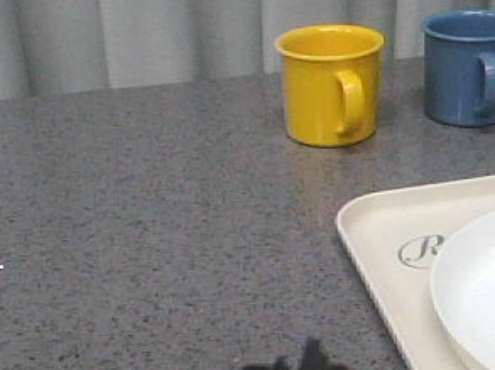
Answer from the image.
Question: Would the yellow mug at pixel (328, 58) turn out too wide for fingers spreading to 10 centimetres?
Answer: No

Question: camera fixed. does the yellow mug at pixel (328, 58) move left or right to get centred horizontally?
Answer: Left

